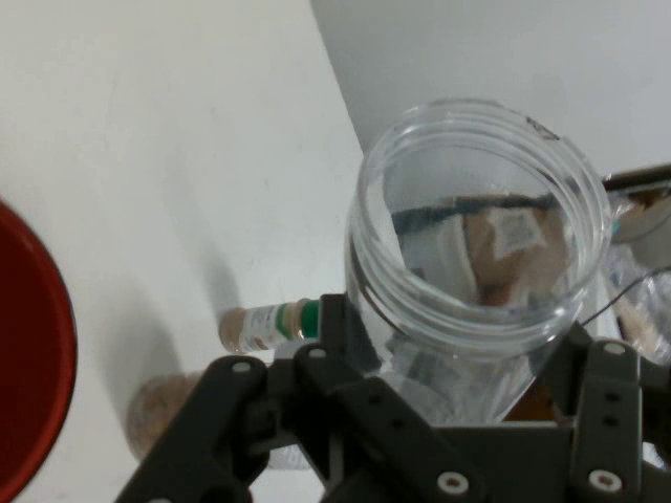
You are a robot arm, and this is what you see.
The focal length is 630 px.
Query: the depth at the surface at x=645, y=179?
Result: About 33.2 inches
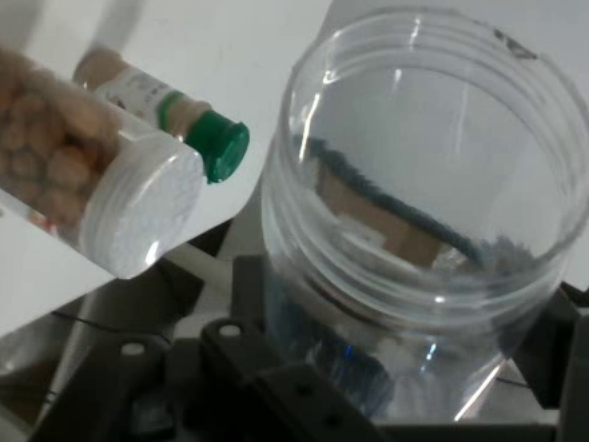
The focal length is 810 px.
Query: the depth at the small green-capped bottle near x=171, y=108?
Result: About 17.2 inches
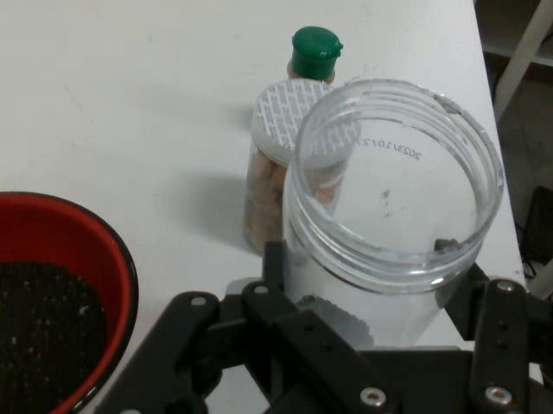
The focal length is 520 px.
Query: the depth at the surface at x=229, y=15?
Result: About 22.3 inches
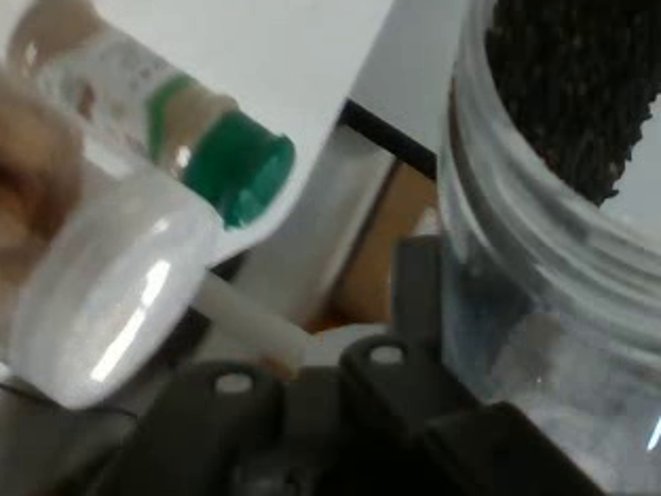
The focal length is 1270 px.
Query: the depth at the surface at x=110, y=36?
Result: About 17.7 inches
